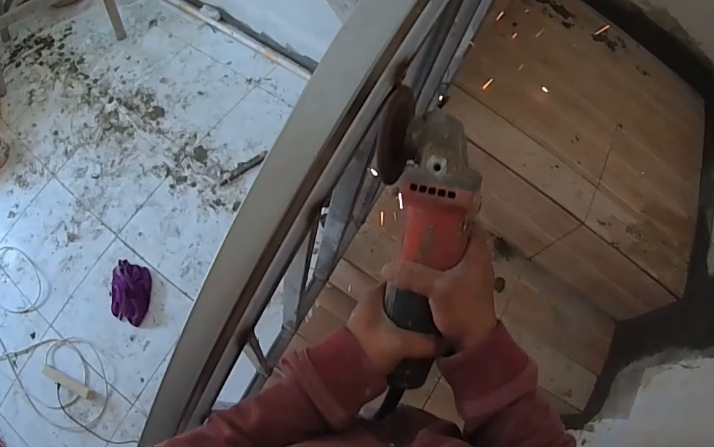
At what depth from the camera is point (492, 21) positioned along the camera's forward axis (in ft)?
3.26

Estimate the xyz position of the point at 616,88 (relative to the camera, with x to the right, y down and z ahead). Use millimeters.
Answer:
(678, -352, 995)

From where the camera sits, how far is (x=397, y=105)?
37.4 centimetres

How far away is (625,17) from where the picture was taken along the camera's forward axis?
1126 millimetres

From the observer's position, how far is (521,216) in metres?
0.94

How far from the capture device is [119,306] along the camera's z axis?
1.61m

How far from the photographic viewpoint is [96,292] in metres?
1.63

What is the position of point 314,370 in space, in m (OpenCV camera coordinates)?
(-0.036, 0.121, 0.354)

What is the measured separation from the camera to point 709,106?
42.25 inches

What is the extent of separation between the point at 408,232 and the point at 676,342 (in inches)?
30.08

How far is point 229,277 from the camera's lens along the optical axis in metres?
0.32

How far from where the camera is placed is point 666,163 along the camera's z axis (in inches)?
36.97

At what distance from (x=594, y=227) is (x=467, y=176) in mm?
618

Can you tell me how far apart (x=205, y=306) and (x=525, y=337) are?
83.0cm

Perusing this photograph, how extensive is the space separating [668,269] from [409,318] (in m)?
0.79

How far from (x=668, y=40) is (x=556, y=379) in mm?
1085

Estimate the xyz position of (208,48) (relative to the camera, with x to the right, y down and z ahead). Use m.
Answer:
(-0.837, -0.952, 2.244)

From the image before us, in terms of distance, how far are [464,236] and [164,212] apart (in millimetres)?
1704
